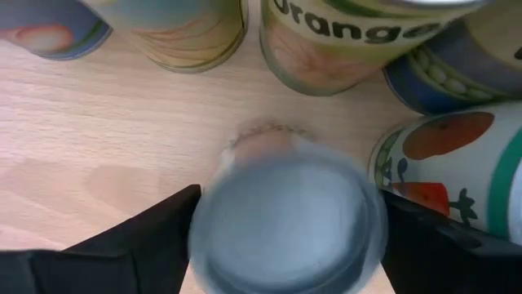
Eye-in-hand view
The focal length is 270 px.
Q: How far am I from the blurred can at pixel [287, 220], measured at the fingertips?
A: The fingertips are 2.2 centimeters from the blurred can at pixel [287, 220].
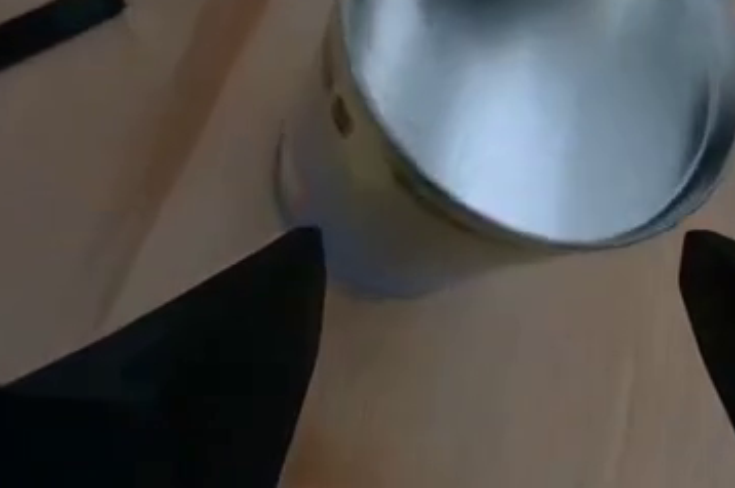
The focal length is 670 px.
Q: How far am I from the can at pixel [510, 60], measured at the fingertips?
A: The fingertips are 3.3 centimeters from the can at pixel [510, 60].
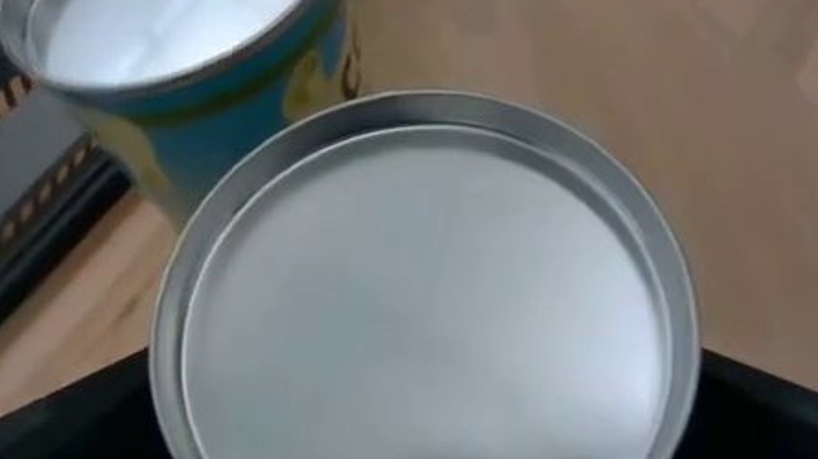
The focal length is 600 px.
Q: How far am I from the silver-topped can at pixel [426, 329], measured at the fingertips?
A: The fingertips are 2.5 centimeters from the silver-topped can at pixel [426, 329].
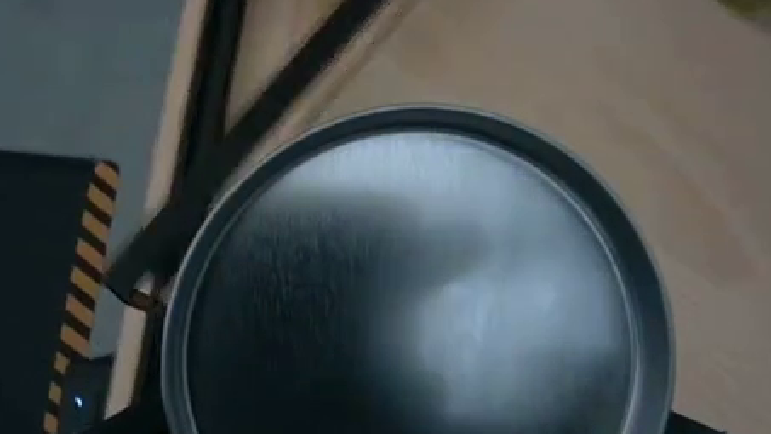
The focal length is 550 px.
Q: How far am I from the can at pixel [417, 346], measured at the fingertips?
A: The fingertips are 3.8 centimeters from the can at pixel [417, 346].
